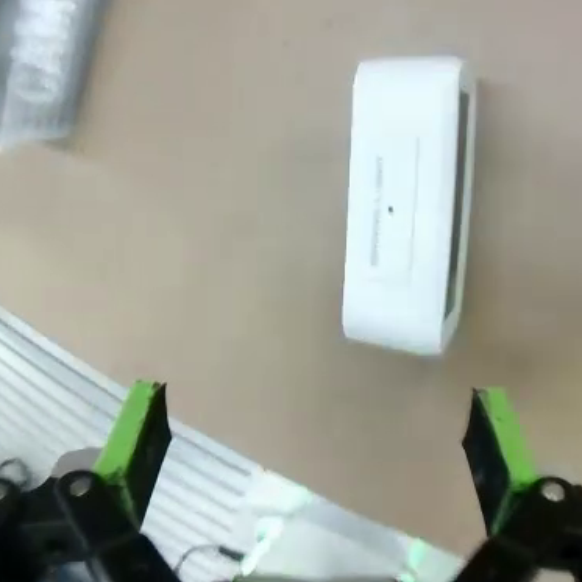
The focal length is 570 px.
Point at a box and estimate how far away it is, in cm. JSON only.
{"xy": [408, 205], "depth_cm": 23.9}
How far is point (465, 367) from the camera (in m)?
0.308
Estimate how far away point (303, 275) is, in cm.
34.0
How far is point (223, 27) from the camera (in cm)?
34.2
